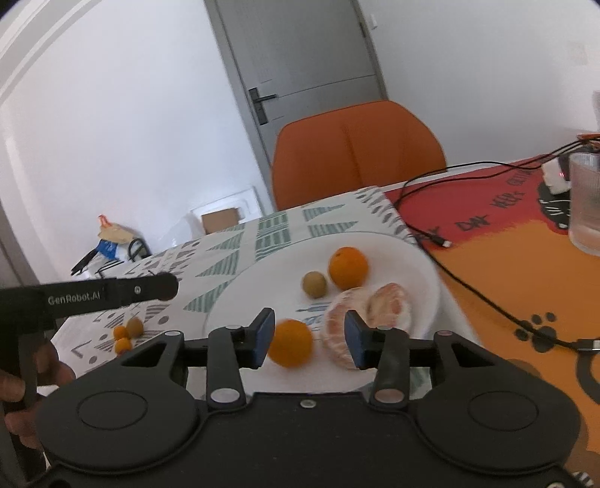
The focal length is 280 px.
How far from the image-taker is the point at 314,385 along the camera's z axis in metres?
0.18

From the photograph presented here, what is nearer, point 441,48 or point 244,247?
point 244,247

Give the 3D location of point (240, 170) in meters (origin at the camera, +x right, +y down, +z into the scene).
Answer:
(-0.427, -0.487, 1.671)

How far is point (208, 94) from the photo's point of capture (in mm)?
1433

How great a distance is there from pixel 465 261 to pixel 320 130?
60.0 cm

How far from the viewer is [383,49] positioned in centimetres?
124.9

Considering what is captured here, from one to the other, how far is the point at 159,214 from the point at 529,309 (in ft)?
6.63

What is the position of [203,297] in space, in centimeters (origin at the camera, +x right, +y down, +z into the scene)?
(-13.5, 6.3, 34.0)

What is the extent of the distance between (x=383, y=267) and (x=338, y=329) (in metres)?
0.08

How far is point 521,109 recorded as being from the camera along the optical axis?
52.3 cm

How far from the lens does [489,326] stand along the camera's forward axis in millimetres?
191

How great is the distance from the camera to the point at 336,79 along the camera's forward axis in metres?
1.45

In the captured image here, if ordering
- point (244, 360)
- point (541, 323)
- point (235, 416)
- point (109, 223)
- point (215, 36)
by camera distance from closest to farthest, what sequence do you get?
point (235, 416) → point (244, 360) → point (541, 323) → point (215, 36) → point (109, 223)

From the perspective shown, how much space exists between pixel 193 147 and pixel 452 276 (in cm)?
171.9

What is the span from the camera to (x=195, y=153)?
1597 millimetres

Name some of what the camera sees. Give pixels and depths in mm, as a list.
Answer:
- tan fruit [314,284]: 272 mm
- orange [291,342]: 200 mm
- plate [405,258]: 246 mm

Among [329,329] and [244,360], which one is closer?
[244,360]

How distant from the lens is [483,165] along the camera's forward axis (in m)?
0.50
